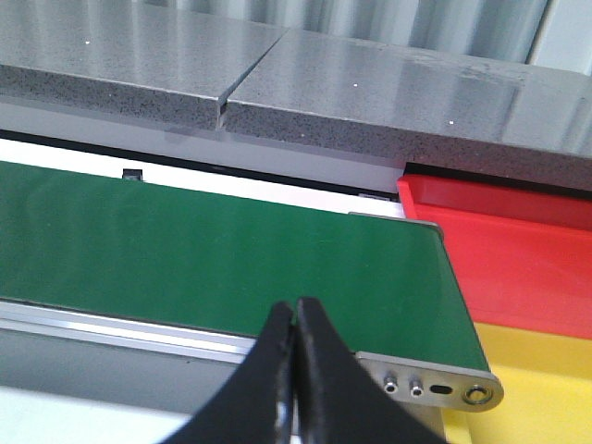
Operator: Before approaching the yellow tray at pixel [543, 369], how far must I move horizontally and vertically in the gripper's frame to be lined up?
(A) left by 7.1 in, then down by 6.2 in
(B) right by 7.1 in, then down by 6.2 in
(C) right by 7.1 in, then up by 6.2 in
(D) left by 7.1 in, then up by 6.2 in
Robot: B
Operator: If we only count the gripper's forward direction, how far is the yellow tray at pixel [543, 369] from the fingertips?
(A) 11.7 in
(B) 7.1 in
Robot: B
